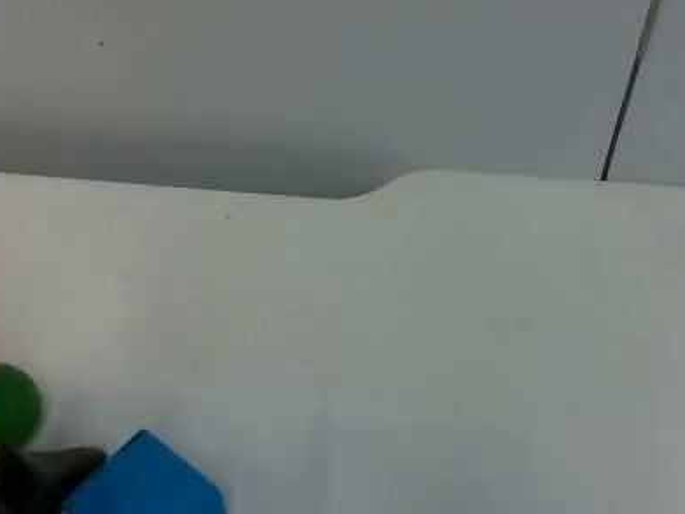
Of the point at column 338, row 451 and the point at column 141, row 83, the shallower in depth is the point at column 338, row 451.
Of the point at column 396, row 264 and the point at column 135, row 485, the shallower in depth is the point at column 135, row 485.
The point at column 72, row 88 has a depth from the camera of 25.5 inches.
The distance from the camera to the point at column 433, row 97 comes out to 24.3 inches.
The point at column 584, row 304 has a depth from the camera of 23.7 inches.
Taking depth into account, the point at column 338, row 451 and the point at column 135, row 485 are 4.5 inches apart.
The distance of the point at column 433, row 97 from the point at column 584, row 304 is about 5.8 inches.
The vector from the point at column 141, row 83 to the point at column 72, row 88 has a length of 1.7 inches.
